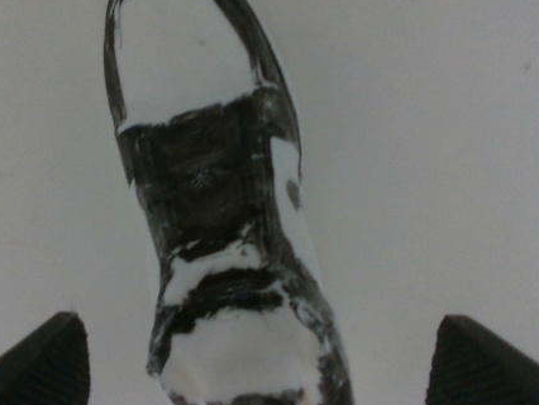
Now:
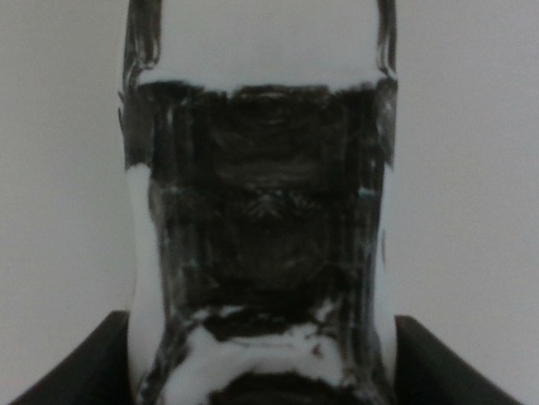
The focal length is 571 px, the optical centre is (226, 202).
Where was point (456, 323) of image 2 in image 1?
[438, 297]
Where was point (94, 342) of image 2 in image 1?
on the gripper
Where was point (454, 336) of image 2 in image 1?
[438, 308]
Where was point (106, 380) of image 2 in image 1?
on the gripper
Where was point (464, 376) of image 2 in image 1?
on the gripper
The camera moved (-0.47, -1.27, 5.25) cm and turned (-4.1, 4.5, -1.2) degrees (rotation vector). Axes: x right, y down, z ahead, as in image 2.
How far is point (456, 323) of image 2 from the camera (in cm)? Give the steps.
Same point in image 1: (438, 297)
Lens distortion: small
With the camera's turn undone = (438, 297) rotated by (4.1, -4.5, 1.2) degrees = (385, 257)
Parallax in x = 385 - 456 = -71 px
Pixels from centre = 385 - 226 = 159 px
Depth = (focal length * move right - pixels from centre * move ahead) / parallax = (571 * (-0.47) - 159 * 5.25) / (-71) = (-268.37 - 834.75) / (-71) = -1103.12 / (-71) = 15.5 cm
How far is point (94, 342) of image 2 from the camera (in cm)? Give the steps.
Same point in image 1: it moves with the camera, so can't triangulate
Depth ~ 10.0 cm
